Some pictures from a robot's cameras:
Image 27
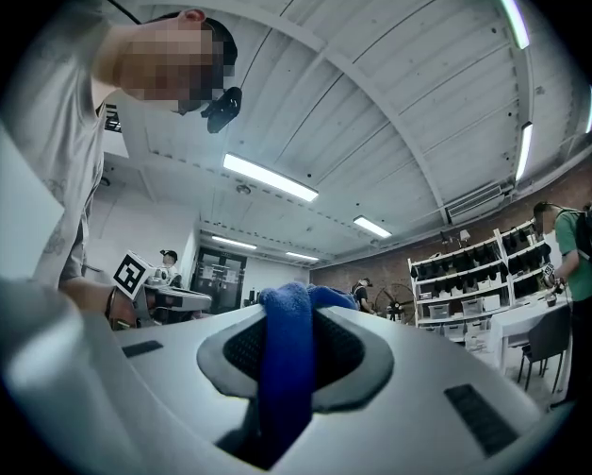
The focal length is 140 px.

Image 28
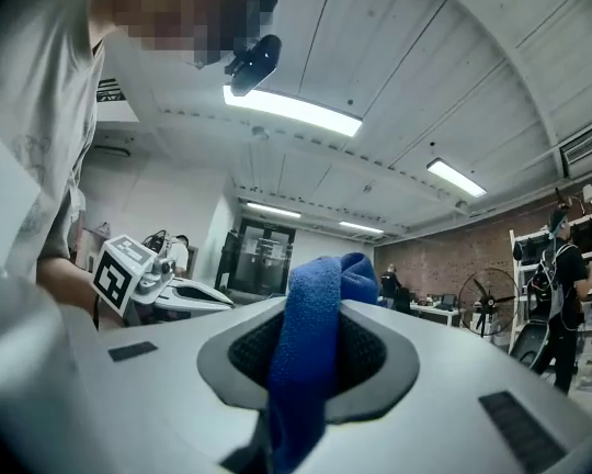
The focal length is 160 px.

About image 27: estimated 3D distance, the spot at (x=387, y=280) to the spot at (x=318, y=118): 14 ft
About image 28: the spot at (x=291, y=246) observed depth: 18 ft
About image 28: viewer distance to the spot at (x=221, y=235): 12 ft
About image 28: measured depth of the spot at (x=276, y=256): 18 ft
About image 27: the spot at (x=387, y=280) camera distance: 12 ft
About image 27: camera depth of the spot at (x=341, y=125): 4 ft
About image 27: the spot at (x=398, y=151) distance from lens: 5 ft
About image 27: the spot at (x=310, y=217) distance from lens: 10 ft
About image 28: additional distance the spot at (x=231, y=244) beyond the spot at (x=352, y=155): 4 ft
